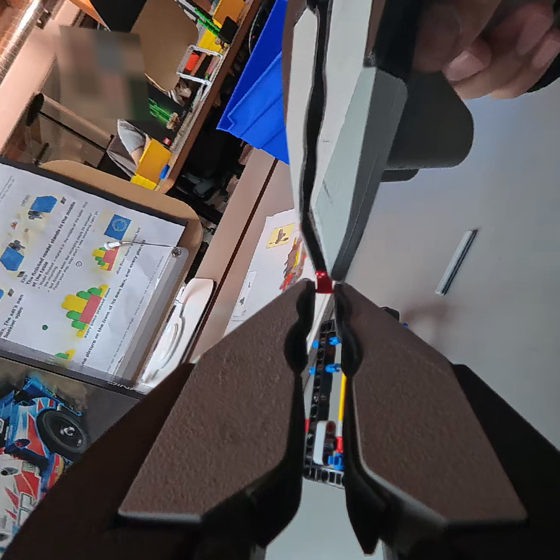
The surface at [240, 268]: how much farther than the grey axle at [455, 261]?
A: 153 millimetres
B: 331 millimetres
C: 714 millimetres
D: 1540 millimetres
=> B
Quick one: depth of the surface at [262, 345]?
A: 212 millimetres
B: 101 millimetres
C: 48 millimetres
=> B
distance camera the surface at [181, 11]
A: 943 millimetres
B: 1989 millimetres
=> B
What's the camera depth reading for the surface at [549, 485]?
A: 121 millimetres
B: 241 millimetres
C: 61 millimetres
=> C
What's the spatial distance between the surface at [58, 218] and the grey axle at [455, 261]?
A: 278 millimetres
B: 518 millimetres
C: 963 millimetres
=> B
